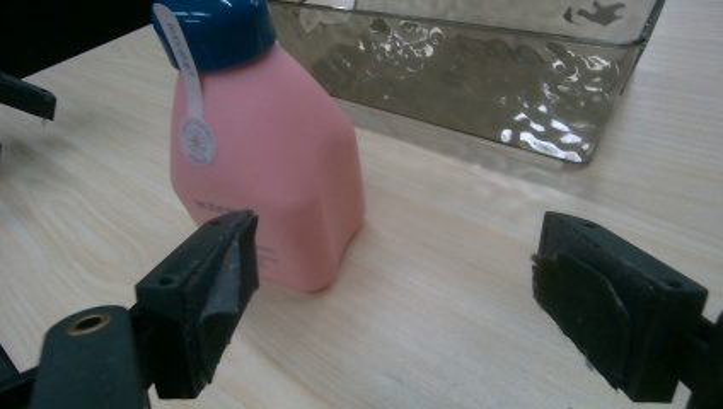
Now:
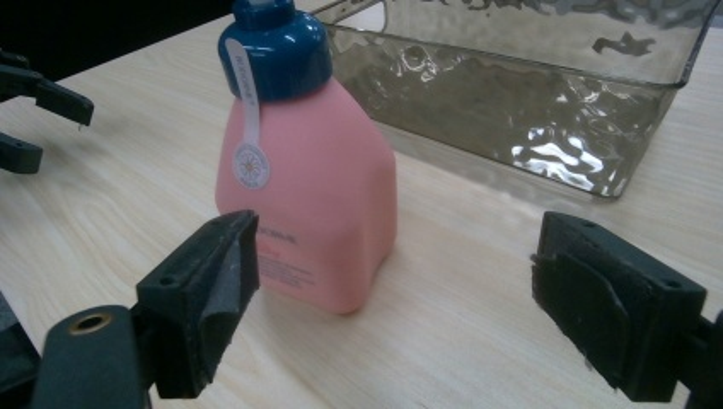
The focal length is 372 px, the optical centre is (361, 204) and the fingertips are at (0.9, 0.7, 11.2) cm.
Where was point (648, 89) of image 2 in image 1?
[612, 49]
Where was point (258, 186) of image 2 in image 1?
[207, 162]
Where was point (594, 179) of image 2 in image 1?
[563, 146]
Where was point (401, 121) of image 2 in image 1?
[372, 100]
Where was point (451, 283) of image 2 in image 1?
[421, 256]
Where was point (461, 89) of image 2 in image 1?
[428, 63]
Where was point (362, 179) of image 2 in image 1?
[316, 151]
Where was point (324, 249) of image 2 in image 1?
[283, 225]
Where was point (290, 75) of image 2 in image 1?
[229, 41]
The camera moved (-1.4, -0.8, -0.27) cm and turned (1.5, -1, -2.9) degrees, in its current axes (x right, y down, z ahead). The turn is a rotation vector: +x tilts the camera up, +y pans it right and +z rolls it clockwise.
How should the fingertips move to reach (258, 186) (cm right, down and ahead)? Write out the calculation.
Match in image 1: (207, 162)
Lens distortion: small
Without the rotation = (207, 162) rotated by (-1.5, 1, 2.9) degrees = (217, 165)
Shift in x = 217 - 258 = -41 px
Pixels from centre = 217 - 361 = -144 px
Depth = (focal length · move right - pixels from centre · move ahead) / shift = (372 · (-1.4) - (-144) · (-0.27)) / (-41) = (-520.8 - 38.88) / (-41) = -559.68 / (-41) = 13.7 cm
Right of the camera = (x - centre x) · depth / focal length = (258 - 361) · 13.7 / 372 = -3.8 cm
Down from the camera = (y - centre y) · depth / focal length = (186 - 204) · 13.7 / 372 = -0.7 cm
Offset = (right, down, depth) - fingertips = (-3.8, -0.7, 13.7) - (0.9, 0.7, 11.2) = (-4.7, -1.4, 2.5) cm
If I closed now, would that point be between the fingertips? no
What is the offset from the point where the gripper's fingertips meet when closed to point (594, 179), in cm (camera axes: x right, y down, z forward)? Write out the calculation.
Match in image 1: (563, 146)
Lens distortion: small
Without the rotation = (563, 146) rotated by (-1.5, 1, 2.9) degrees = (573, 166)
Shift in x = 573 - 594 = -21 px
Pixels from centre = 573 - 361 = 212 px
Depth = (focal length · move right - pixels from centre · move ahead) / shift = (372 · (-1.4) - 212 · (-0.27)) / (-21) = (-520.8 - (-57.24)) / (-21) = -463.56 / (-21) = 22.1 cm
Right of the camera ≈ 14.0 cm
Down from the camera ≈ -1.5 cm
Offset = (right, down, depth) - fingertips = (14.0, -1.5, 22.1) - (0.9, 0.7, 11.2) = (13.1, -2.2, 10.9) cm
If I closed now, would that point be between the fingertips? no
